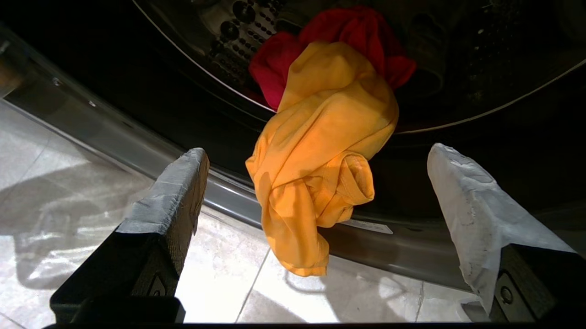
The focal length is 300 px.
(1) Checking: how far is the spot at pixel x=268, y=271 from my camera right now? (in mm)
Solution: 647 mm from the camera.
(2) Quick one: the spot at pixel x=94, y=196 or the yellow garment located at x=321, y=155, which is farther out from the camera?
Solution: The spot at pixel x=94, y=196 is further.
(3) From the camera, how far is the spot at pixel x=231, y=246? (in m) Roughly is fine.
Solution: Depth: 0.67 m.
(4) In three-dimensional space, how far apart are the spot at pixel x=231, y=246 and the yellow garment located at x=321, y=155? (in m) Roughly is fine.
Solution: 0.49 m
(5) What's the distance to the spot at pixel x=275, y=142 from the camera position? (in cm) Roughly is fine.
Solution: It's about 28 cm away.
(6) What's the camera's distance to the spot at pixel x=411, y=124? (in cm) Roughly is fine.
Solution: About 30 cm.
